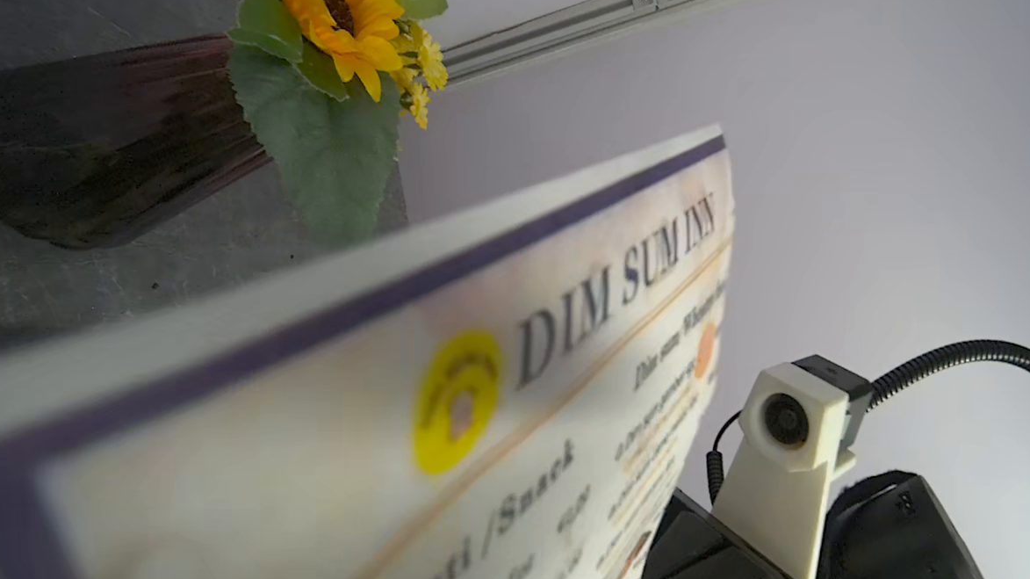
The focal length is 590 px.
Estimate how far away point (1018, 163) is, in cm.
70.8
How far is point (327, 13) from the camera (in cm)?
25.5
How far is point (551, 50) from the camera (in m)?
0.799
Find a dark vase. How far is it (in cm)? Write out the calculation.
Pixel: (90, 142)
Endpoints: (95, 55), (126, 241)
Span in the image = √((126 − 95)² + (241 − 55)²) = 189 px
True span ≈ 10.4 cm
Distance = focal length × true span / span in the image = 590 × 10.4 / 189 = 32.5 cm
